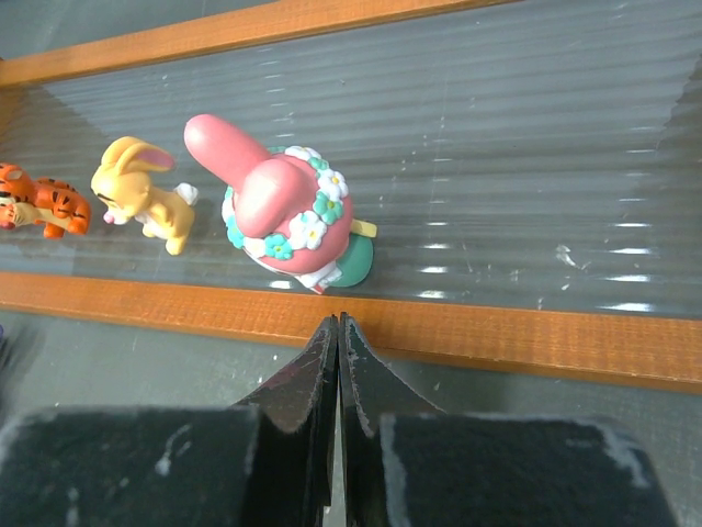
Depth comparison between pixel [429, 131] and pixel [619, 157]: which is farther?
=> Pixel [429, 131]
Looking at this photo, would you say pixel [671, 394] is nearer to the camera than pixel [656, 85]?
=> Yes
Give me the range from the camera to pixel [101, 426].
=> 33 mm
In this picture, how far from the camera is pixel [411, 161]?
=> 200 mm
